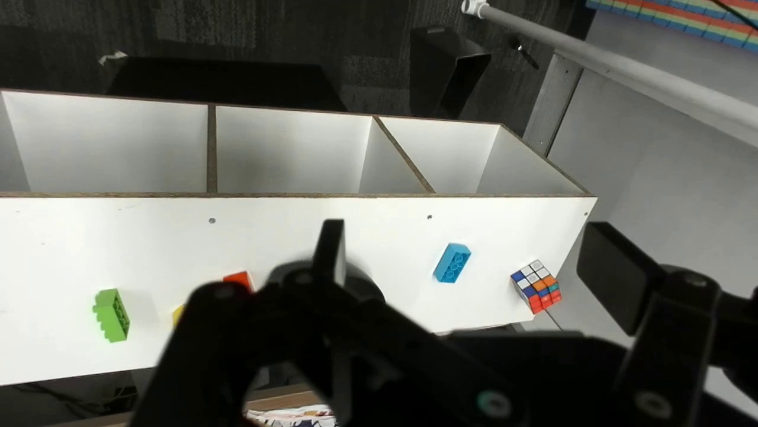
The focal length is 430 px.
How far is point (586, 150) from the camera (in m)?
1.438
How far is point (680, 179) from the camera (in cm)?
113.3
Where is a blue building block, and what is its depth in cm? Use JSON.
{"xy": [456, 254], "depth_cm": 68.2}
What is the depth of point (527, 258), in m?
0.751
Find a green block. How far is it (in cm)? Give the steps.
Pixel: (109, 309)
Opposite edges: (101, 291), (121, 340)
Span in pixels = sqrt((121 - 101)^2 + (340 - 291)^2) = 53 px
True span: about 6.8 cm
Distance from the camera = focal length * true span / span in pixels = 430 * 6.8 / 53 = 55.2 cm
